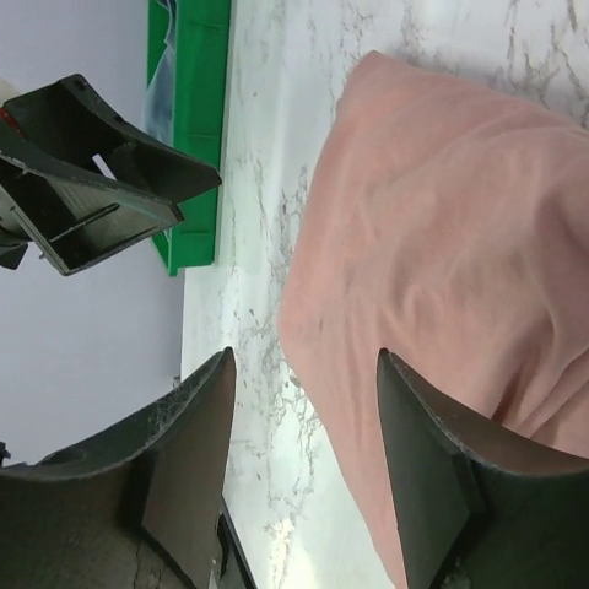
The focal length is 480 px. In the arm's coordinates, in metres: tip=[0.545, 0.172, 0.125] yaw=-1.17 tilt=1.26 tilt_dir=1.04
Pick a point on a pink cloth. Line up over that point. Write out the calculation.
Pink cloth: at (484, 242)
Where the gripper would land: (453, 351)
Gap right in the picture ≈ 0.016 m
Gap up in the picture ≈ 0.039 m
Picture right, in the arm's axes = (cos(yaw), sin(yaw)) = (cos(-1.17), sin(-1.17)) = (0.390, -0.921)
Picture up, in the arm's axes = (-sin(yaw), cos(yaw)) = (0.921, 0.390)
Move = gap right · picture right + gap up · picture up = 0.016 · (0.390, -0.921) + 0.039 · (0.921, 0.390) = (0.042, 0.000) m
Target = tip + move = (0.545, 0.172) + (0.042, 0.000) = (0.587, 0.172) m
Distance to move = √(0.042² + 0.000²) = 0.042 m
Lined up before the move (within 0.02 m)? 0.042 ≥ 0.02, so no
